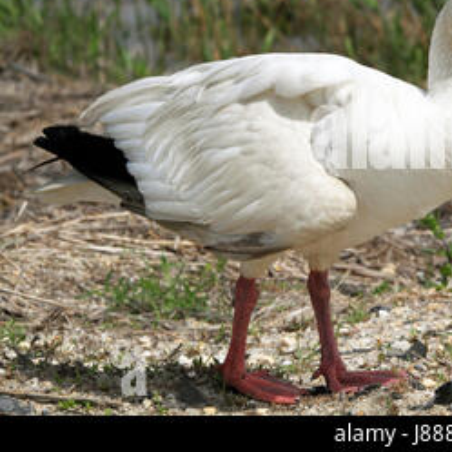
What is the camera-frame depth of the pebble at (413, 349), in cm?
488.3
